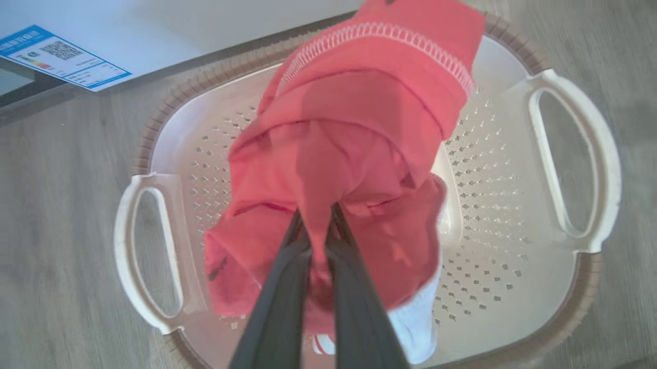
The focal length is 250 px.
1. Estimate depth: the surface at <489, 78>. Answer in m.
0.178 m.
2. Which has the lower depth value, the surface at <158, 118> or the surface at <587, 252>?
The surface at <587, 252>.
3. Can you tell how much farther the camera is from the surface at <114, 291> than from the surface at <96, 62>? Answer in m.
0.070 m.
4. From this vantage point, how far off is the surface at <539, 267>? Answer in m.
0.168 m.
